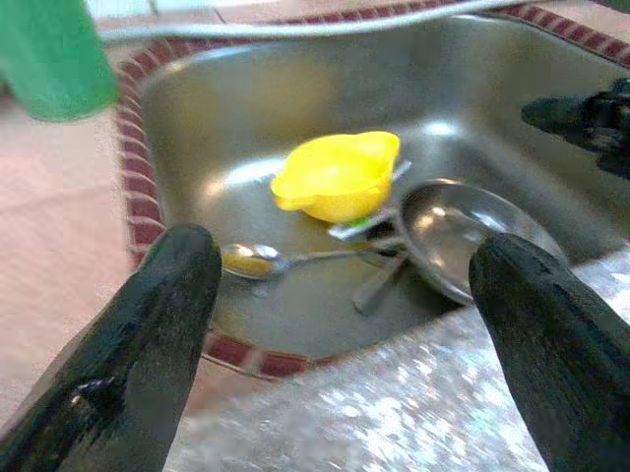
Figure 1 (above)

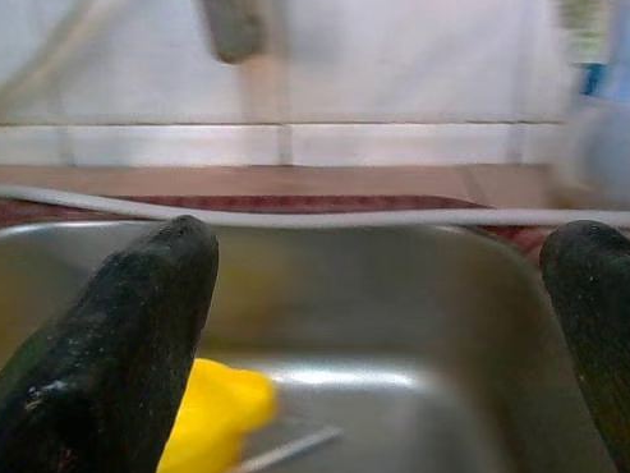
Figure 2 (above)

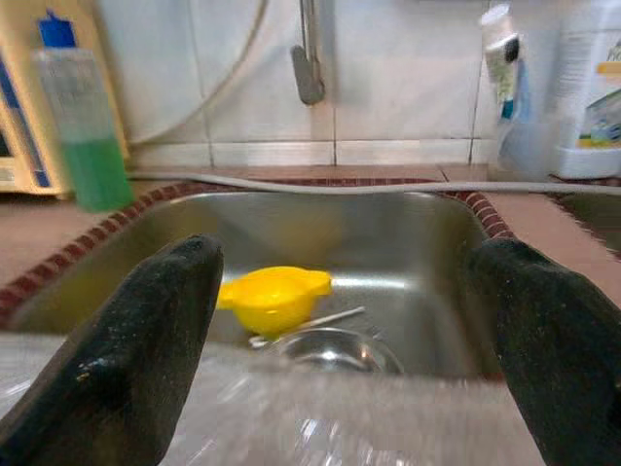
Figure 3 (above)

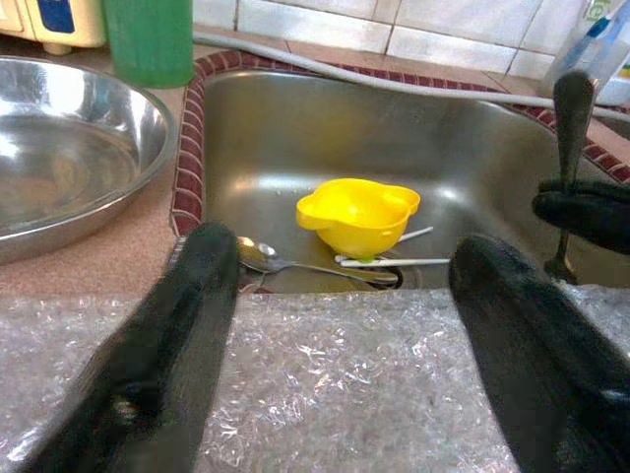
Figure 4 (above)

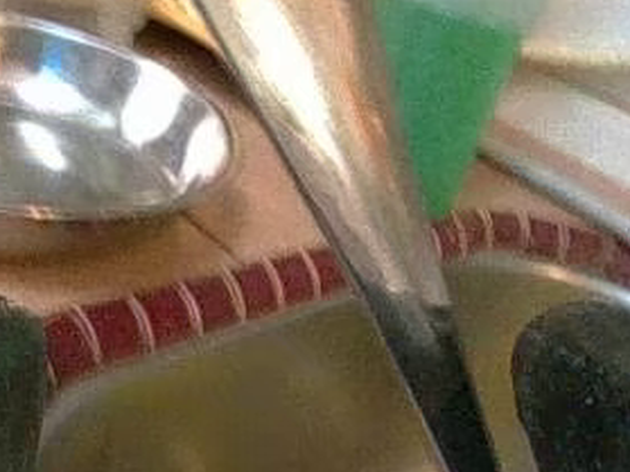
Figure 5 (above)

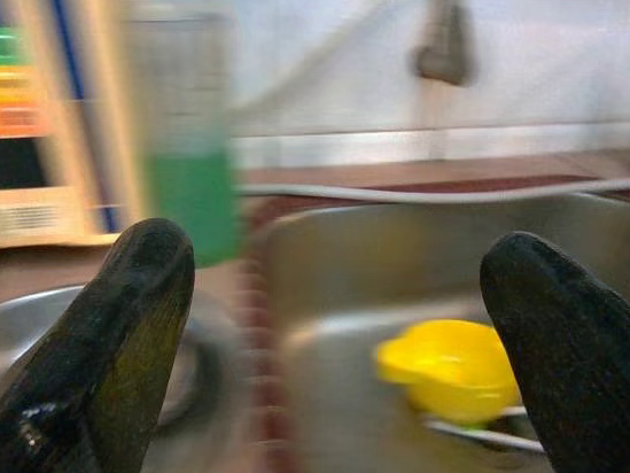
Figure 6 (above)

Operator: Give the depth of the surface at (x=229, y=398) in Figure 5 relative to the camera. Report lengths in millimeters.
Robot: 306
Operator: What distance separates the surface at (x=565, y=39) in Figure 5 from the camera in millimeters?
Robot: 502
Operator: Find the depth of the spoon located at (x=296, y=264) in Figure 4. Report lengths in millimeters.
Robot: 406
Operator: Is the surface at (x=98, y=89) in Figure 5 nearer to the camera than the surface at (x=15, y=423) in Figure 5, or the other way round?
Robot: surface at (x=15, y=423) in Figure 5
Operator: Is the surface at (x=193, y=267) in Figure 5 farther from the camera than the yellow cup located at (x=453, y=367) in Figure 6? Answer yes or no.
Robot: no
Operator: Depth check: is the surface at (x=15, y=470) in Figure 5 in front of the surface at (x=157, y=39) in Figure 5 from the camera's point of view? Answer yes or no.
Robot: yes
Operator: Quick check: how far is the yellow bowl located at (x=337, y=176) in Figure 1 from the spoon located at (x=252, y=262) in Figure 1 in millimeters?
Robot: 117
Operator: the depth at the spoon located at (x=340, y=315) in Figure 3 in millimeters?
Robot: 499
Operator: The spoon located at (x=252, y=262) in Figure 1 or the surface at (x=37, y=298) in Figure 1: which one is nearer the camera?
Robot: surface at (x=37, y=298) in Figure 1
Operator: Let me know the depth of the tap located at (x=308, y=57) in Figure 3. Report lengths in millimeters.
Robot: 469
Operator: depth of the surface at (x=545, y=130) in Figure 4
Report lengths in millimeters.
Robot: 464
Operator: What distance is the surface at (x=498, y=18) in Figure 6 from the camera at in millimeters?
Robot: 479
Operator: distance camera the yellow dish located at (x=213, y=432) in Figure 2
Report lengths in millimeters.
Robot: 324
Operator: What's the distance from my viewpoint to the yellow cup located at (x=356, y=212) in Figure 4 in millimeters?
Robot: 448
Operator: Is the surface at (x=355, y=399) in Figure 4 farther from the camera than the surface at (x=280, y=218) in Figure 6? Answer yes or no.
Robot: no
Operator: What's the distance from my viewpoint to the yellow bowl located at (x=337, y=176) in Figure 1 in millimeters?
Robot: 383
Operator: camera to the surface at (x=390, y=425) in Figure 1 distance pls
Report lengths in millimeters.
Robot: 110
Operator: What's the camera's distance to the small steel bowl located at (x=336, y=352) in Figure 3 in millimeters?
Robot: 440
